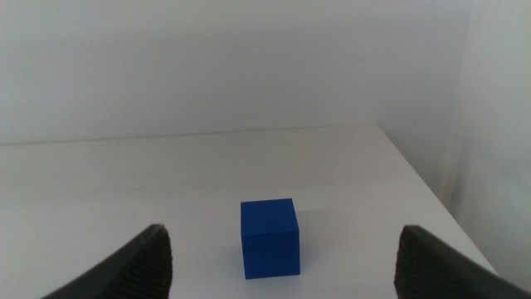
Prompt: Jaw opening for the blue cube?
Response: 1.9 inches.

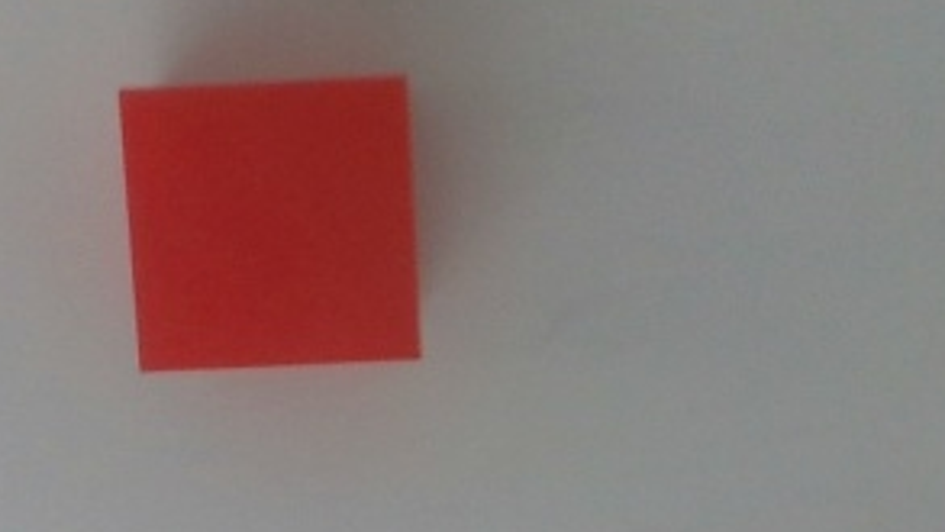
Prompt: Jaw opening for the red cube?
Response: 1.9 inches.

